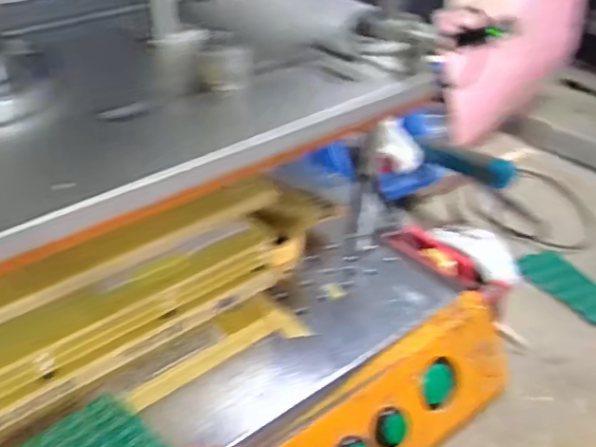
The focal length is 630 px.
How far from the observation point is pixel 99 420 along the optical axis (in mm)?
409

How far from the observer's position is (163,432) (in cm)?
46.9

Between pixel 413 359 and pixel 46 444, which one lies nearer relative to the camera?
pixel 46 444

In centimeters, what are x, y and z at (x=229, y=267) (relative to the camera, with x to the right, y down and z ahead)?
(-5.3, 3.5, 48.4)

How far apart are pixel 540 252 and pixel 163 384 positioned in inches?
18.98

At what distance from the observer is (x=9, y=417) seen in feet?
1.289

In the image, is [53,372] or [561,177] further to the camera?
[561,177]

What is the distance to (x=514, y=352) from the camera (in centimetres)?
64.3

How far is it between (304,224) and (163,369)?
18.6 centimetres

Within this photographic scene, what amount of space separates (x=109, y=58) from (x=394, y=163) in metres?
0.364

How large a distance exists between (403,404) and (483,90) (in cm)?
67.9

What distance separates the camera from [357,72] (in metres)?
0.499

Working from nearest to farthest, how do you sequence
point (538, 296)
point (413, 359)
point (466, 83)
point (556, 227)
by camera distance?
point (413, 359)
point (538, 296)
point (556, 227)
point (466, 83)

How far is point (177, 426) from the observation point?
1.558 feet

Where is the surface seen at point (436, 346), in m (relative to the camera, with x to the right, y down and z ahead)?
(0.117, 0.105, 0.535)

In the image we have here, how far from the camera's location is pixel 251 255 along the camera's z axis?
0.495 metres

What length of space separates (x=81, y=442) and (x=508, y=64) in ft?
2.731

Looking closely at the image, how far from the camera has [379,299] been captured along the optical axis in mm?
581

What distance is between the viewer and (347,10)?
635 millimetres

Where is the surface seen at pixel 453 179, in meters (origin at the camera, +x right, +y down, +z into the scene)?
(0.217, -0.060, 0.903)

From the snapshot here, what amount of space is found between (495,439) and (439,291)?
138 millimetres

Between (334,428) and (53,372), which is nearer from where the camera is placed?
(53,372)

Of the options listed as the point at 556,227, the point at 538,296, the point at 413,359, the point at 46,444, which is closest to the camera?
the point at 46,444
